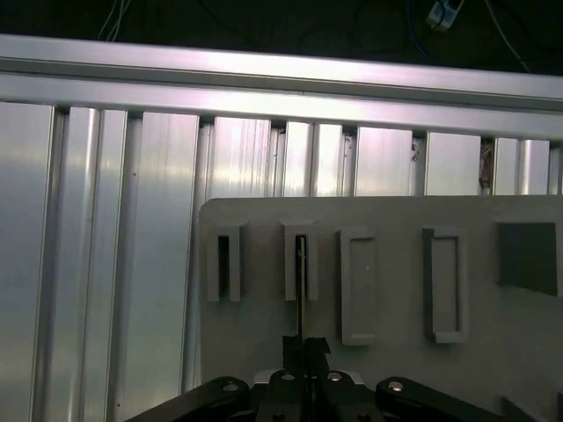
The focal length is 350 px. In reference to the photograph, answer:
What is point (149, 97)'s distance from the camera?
19.2cm

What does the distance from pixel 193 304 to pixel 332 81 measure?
0.478ft

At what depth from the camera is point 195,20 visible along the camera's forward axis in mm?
1028

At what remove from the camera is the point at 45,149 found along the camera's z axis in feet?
0.621

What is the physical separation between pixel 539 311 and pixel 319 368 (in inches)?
5.71

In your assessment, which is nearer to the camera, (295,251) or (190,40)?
(295,251)

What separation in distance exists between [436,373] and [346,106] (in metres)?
0.153

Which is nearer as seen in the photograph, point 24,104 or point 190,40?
point 24,104

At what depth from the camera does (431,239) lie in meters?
0.180

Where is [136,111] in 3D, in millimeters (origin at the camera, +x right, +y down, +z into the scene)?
(-80, -59, 193)

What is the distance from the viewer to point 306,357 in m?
0.135

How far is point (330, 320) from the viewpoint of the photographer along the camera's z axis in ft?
0.599

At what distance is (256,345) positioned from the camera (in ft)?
0.598

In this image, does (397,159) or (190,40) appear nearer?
(397,159)

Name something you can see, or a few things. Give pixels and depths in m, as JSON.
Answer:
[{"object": "ram", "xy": [299, 273], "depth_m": 0.169}]

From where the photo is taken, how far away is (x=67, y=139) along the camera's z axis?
0.631ft

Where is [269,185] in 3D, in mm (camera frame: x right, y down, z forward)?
(-6, -17, 194)

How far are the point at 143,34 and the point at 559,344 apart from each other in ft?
3.857
